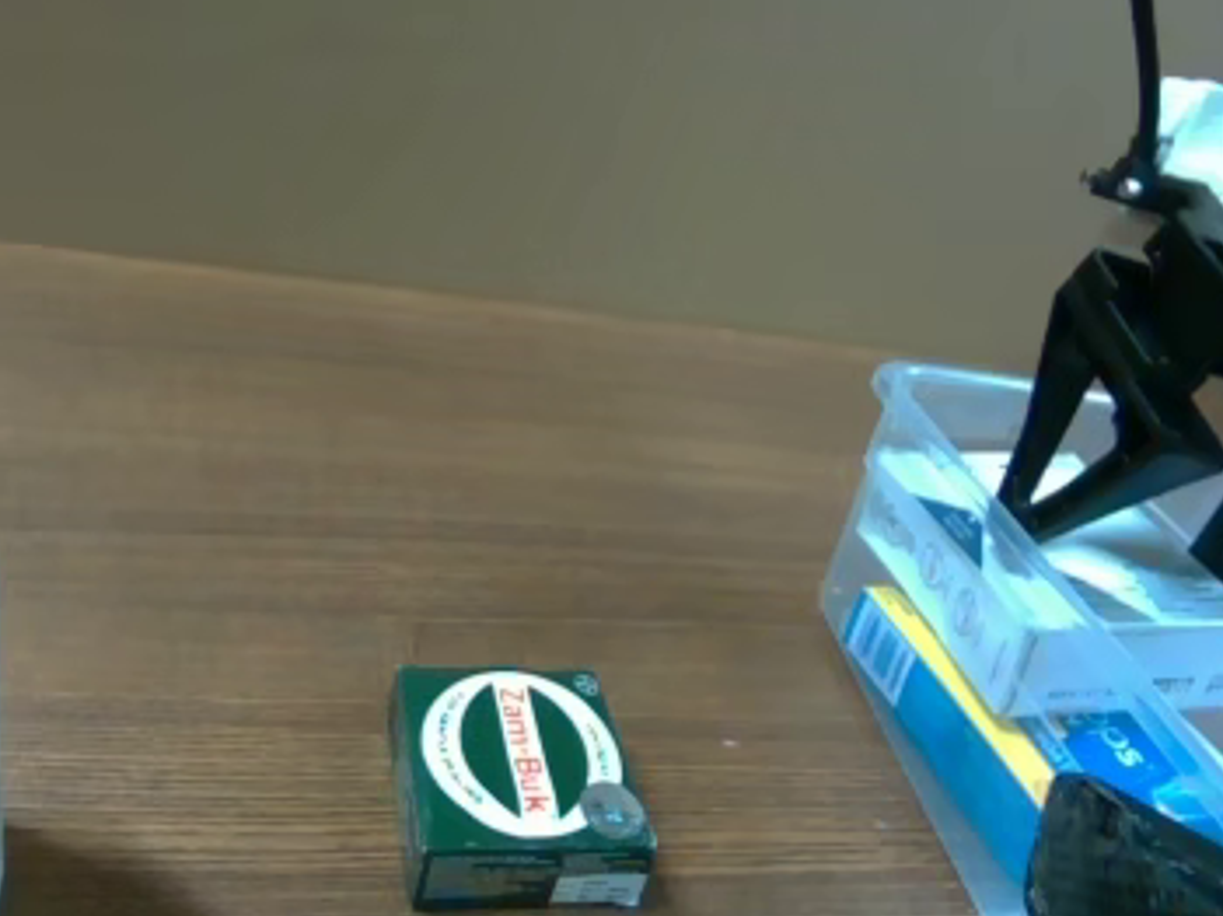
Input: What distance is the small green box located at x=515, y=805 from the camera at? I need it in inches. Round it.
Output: 11 inches, roughly.
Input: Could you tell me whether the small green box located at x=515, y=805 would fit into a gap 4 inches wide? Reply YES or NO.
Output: YES
